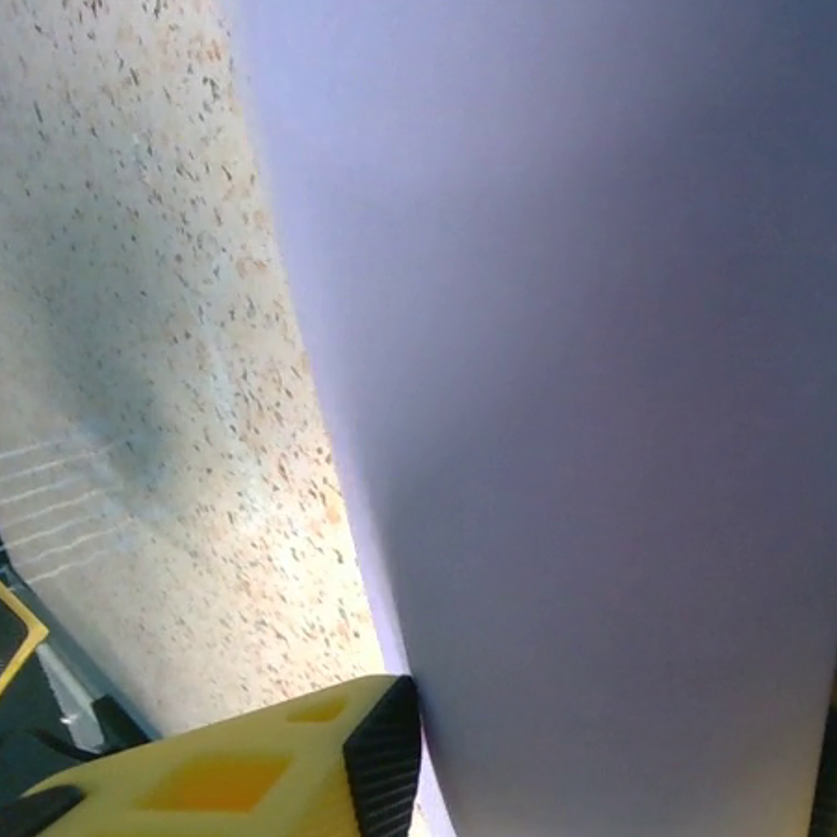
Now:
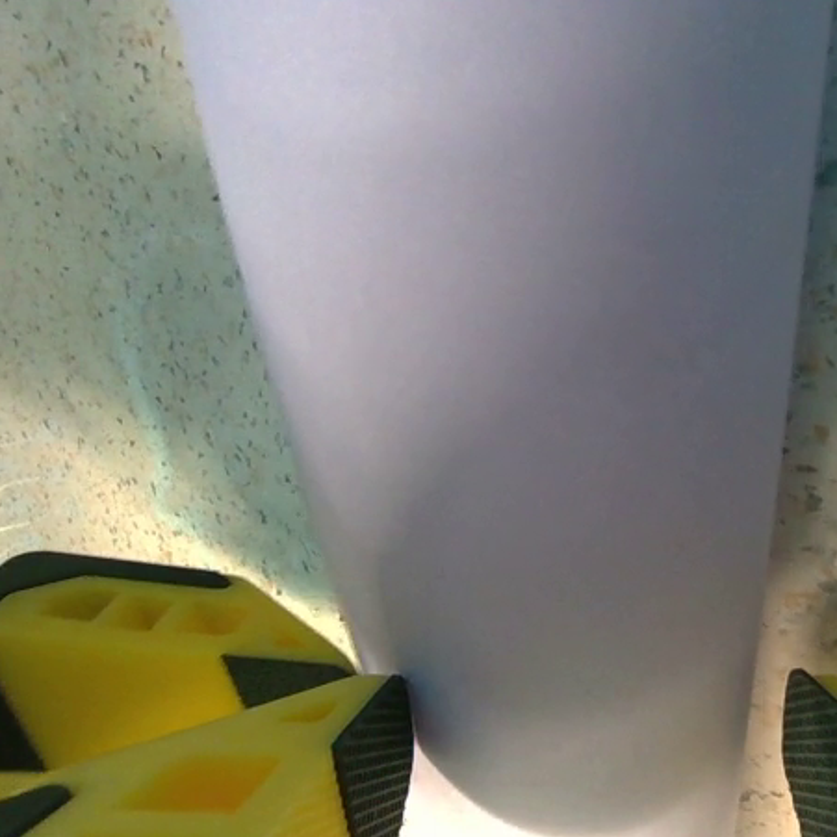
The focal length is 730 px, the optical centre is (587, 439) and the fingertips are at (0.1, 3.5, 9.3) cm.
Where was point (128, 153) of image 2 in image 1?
[199, 174]
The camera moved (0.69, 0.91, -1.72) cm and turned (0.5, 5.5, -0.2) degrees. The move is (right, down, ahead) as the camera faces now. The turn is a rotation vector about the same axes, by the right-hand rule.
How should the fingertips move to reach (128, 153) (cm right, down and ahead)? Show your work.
In image 1: (199, 174)
Lens distortion: too large to triangulate
Depth by eye ≈ 16.1 cm
Right of the camera ≈ -10.3 cm
Down from the camera ≈ -6.4 cm
From the fingertips = (right, down, depth) − fingertips = (-10.3, -6.4, 16.1) − (0.1, 3.5, 9.3) = (-10.4, -9.9, 6.8) cm
Would the fingertips close on that exact spot? no
